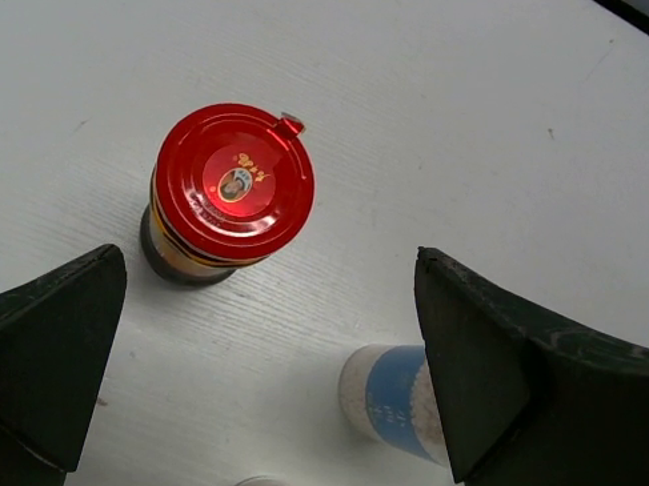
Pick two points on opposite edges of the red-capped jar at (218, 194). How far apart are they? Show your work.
True size ≈ 6.5 cm
Edges: (150, 180), (308, 214)
Size in pixels = √((308 − 150)² + (214 − 180)²) = 162 px
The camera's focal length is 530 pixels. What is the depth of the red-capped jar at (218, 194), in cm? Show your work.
Distance = focal length × true size ÷ size in pixels = 530 × 6.5 ÷ 162 = 21.3 cm
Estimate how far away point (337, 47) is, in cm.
40.7
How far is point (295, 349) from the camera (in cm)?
33.7
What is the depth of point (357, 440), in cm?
33.4
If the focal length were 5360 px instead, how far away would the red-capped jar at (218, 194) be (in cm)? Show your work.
Distance = focal length × true size ÷ size in pixels = 5360 × 6.5 ÷ 162 = 215.1 cm
